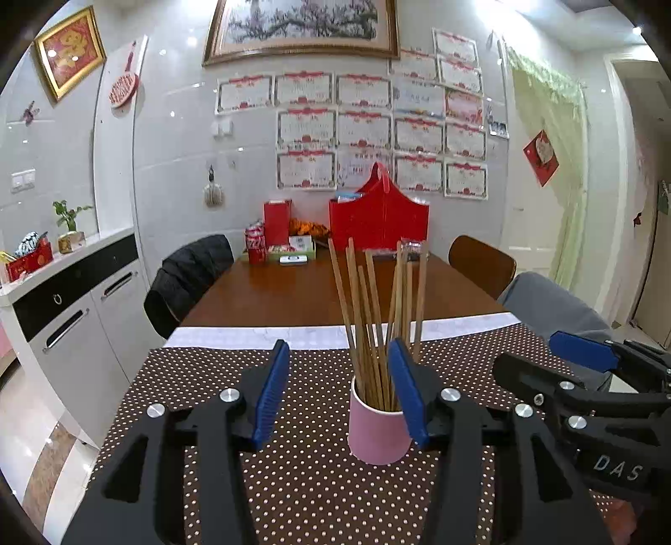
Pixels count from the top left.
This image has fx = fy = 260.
> Depth estimate for point (373, 447), please.
(A) 1.1 inches
(B) 2.3 inches
(C) 4.6 inches
(D) 9.2 inches
D
> Estimate depth: point (477, 252).
(A) 59.8 inches
(B) 38.1 inches
(C) 24.2 inches
B
> Which is the more distant of point (203, 185) and point (300, 342)?
(A) point (203, 185)
(B) point (300, 342)
A
> What's the spatial distance between point (477, 252) and point (373, 447)?
(A) 37.8 inches
(B) 83.6 inches
(C) 56.2 inches
(D) 124.3 inches
A
